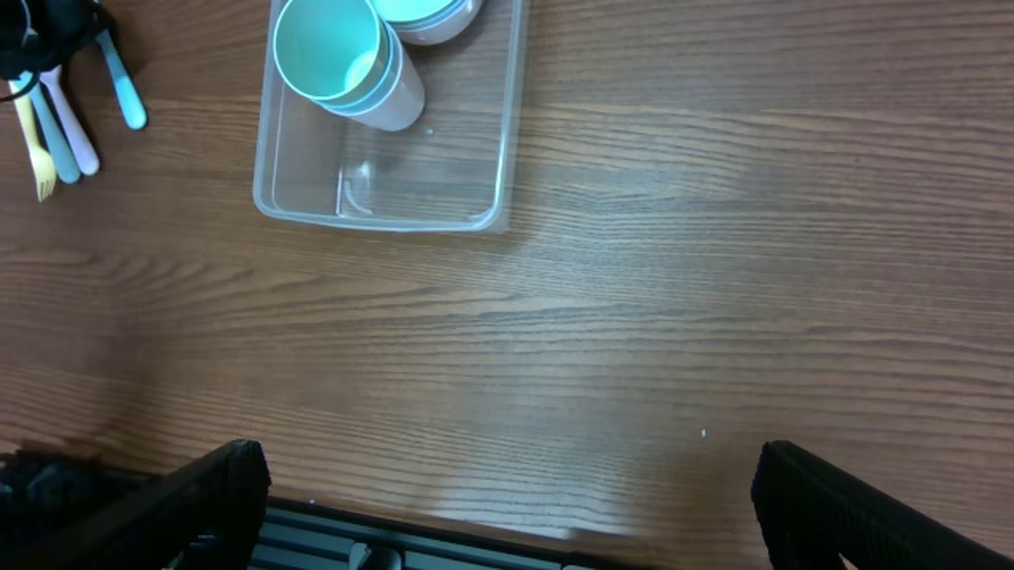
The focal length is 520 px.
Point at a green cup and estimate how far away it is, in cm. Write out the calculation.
Location: (333, 46)
Endpoints: (273, 52), (388, 52)
Span in pixels = 388 - 273 = 115 px
Actual span ≈ 7.7 cm
Depth = focal length × actual span / span in pixels = 520 × 7.7 / 115 = 34.8 cm
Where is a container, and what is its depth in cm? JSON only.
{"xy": [354, 176], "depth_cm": 46.4}
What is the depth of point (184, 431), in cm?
48.5
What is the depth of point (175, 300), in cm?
49.4
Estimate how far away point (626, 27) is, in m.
0.424
